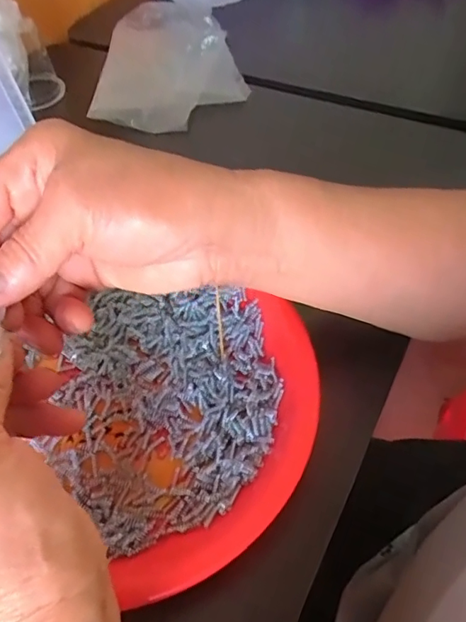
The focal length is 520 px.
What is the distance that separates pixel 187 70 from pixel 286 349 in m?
0.364

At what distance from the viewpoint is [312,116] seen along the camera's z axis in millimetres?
508

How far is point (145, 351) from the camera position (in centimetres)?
31.7

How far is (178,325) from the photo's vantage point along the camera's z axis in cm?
32.5

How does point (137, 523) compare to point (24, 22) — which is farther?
point (24, 22)

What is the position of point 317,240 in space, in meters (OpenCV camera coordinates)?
(0.041, -0.034, 0.251)

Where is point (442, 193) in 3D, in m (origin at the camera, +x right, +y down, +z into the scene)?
(0.120, -0.067, 0.300)

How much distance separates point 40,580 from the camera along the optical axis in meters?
0.157

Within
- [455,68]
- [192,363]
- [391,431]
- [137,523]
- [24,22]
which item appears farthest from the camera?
[391,431]

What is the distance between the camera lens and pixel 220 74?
531 millimetres

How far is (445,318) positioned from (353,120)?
0.270 metres

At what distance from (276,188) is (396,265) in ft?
0.256

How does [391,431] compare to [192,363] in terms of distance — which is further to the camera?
[391,431]

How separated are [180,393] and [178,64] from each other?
15.36 inches

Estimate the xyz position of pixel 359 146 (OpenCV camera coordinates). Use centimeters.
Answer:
(12.2, -15.8, 50.9)

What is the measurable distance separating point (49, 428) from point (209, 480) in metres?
0.087

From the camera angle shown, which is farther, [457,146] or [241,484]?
[457,146]

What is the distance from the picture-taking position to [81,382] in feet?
0.995

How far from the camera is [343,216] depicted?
257 mm

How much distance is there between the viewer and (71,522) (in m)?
0.174

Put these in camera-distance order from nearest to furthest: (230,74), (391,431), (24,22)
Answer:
1. (24,22)
2. (230,74)
3. (391,431)

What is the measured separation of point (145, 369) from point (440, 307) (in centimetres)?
17.6

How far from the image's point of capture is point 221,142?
0.526 metres
